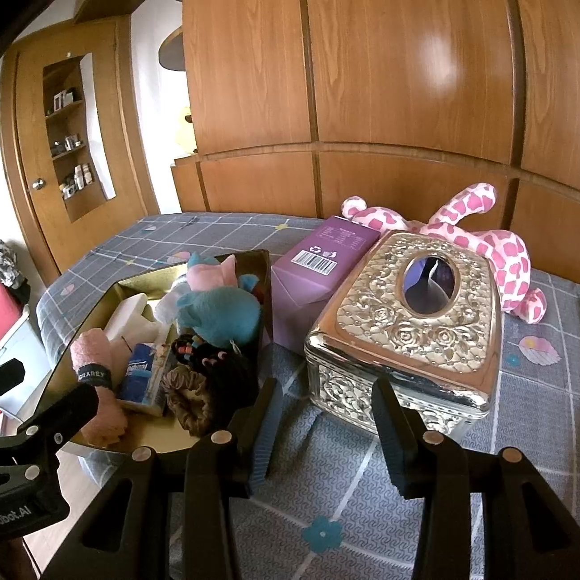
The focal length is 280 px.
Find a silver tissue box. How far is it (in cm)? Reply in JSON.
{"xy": [415, 315], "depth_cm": 16.2}
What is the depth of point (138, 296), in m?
0.345
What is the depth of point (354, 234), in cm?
26.9
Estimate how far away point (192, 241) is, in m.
0.547
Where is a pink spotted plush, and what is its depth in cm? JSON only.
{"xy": [507, 252], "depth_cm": 23.0}
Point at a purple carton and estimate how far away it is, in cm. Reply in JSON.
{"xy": [306, 276], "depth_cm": 21.4}
